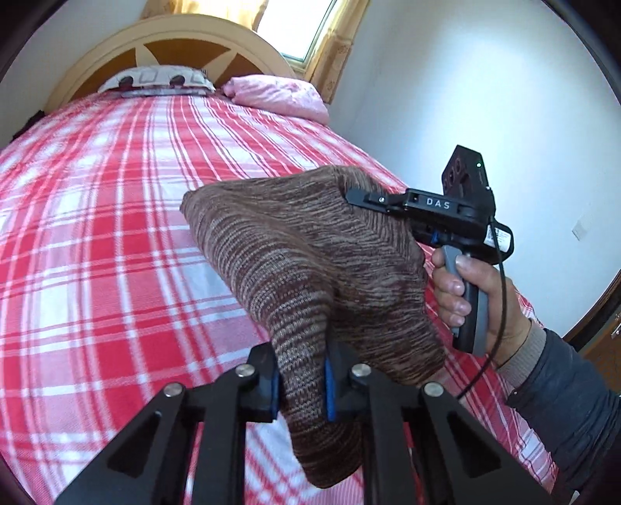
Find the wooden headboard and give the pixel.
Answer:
[167,42]

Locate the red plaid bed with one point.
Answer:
(97, 241)

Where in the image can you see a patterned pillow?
(155, 79)

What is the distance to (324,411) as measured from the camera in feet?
0.268

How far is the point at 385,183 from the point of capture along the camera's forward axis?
69.1 cm

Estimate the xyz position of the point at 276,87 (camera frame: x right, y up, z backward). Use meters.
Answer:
(-0.149, 0.964, -1.022)

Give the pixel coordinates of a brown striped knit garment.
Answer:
[294, 256]

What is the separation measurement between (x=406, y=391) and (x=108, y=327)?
206 mm

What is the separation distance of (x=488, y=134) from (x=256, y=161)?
5.139 ft

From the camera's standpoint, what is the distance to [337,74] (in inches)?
54.84

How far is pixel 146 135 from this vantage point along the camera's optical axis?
42.0 centimetres

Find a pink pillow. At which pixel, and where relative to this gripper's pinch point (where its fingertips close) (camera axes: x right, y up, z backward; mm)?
(280, 95), offset (-125, 932, -892)

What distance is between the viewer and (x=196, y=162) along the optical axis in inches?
14.81

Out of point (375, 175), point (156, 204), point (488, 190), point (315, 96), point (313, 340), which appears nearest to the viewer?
point (313, 340)

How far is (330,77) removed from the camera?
1.403 m

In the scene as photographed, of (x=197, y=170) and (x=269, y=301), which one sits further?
(x=197, y=170)

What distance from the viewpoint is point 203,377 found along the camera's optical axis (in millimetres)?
150

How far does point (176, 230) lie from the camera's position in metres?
0.243

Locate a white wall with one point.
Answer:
[484, 97]

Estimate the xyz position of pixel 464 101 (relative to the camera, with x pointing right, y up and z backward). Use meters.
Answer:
(1.142, 1.156, -1.092)

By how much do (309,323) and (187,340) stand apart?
12.2cm

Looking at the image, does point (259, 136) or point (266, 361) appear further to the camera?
point (259, 136)

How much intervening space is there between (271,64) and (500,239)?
1.720 metres
